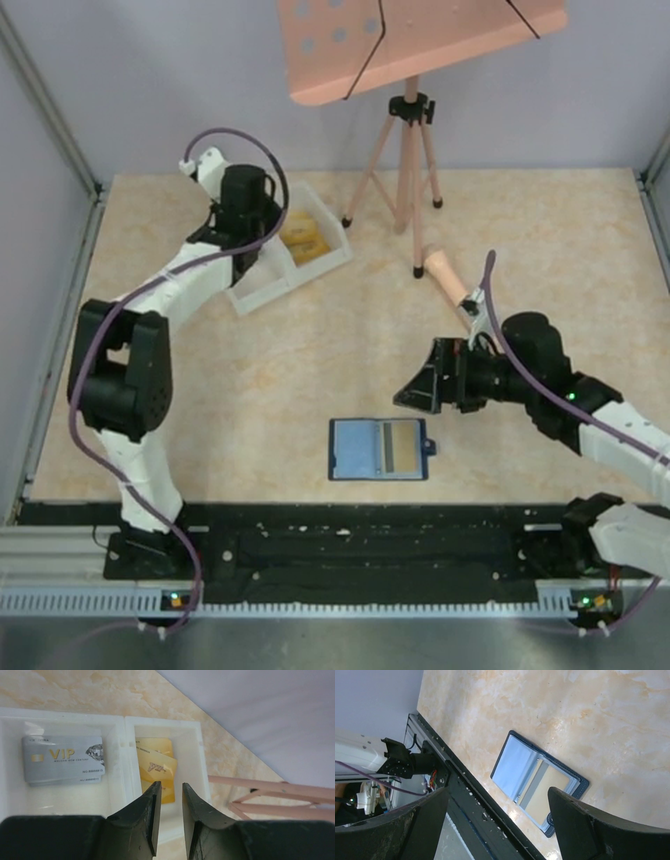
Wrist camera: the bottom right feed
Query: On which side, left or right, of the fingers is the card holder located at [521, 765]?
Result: right
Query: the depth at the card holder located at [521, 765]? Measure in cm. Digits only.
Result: 28.0
